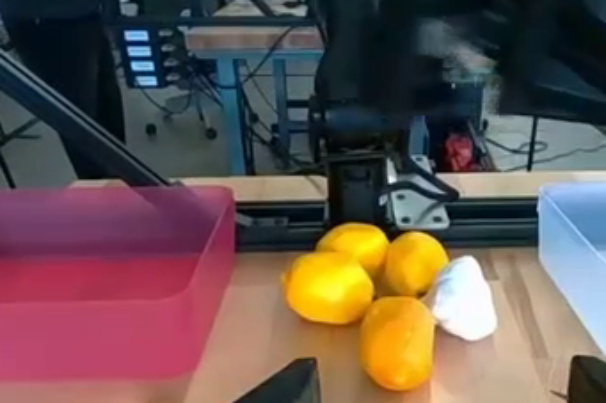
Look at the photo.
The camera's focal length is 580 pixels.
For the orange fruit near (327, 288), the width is 0.066 metres.
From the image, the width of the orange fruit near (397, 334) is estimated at 0.046 metres.
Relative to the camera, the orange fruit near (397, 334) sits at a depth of 0.368 metres.
